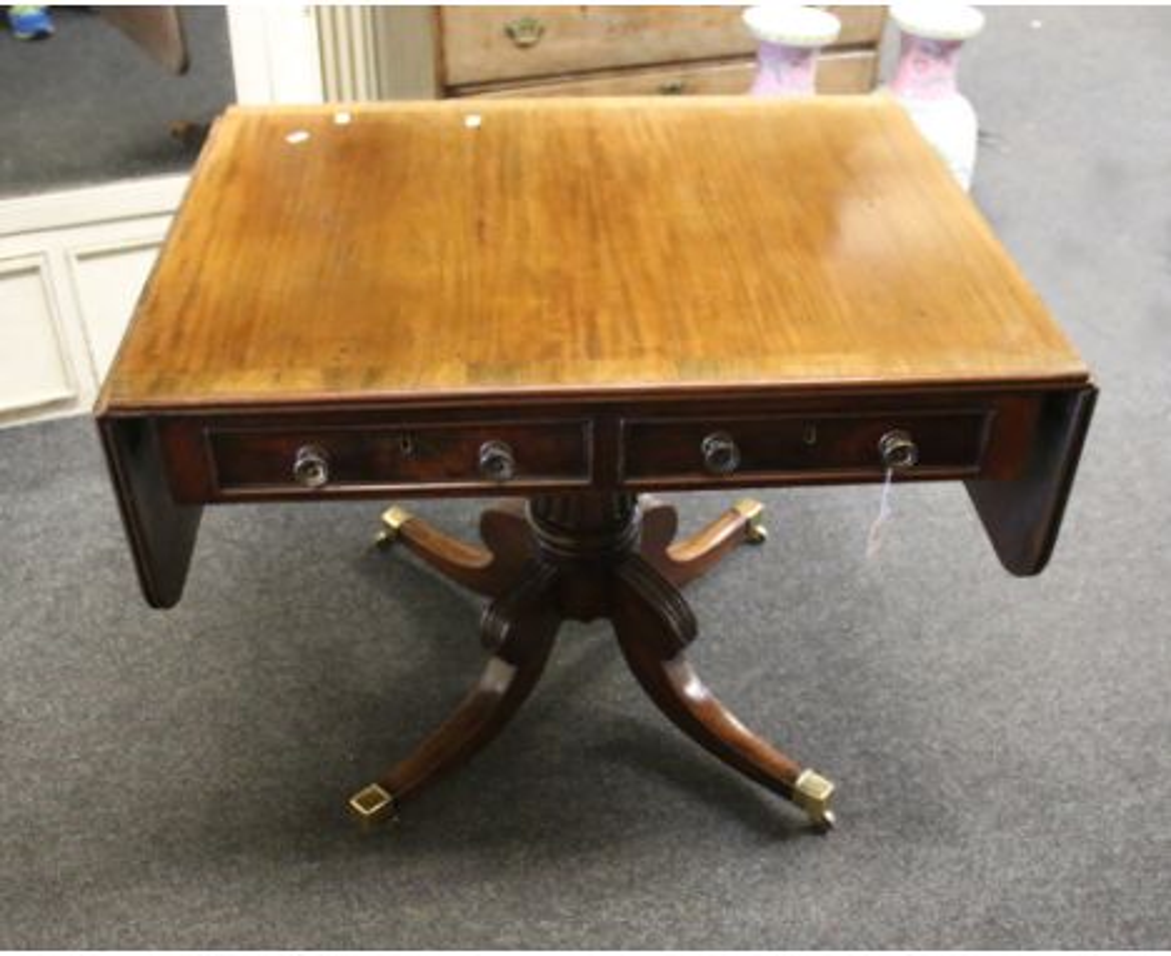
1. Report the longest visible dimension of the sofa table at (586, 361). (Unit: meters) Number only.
0.94
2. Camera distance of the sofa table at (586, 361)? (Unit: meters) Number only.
1.77
